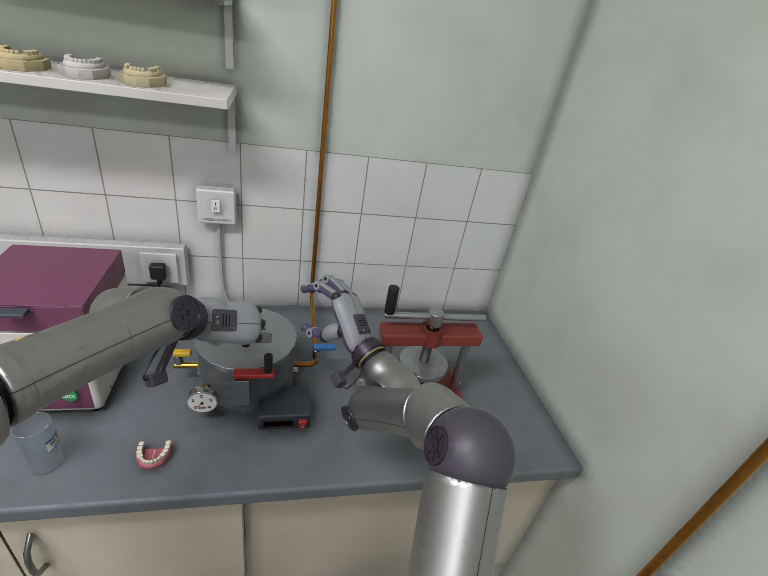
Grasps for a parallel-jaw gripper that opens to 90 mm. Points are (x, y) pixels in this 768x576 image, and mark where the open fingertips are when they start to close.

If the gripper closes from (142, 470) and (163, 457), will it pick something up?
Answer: No

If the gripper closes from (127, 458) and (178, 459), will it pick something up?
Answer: Yes

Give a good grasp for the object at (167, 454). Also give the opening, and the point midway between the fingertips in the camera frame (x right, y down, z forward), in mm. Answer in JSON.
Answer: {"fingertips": [[150, 472], [154, 445]], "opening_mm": 59, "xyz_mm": [-421, 310, 783]}

